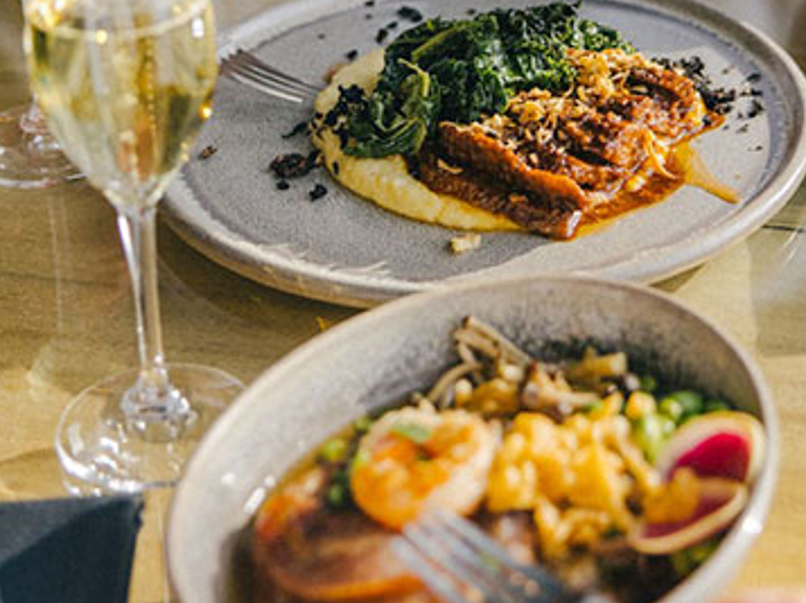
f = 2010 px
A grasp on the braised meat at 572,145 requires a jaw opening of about 70 millimetres.
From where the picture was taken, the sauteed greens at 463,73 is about 845 millimetres away.
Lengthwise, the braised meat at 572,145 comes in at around 118 millimetres.
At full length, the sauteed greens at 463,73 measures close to 124 millimetres.
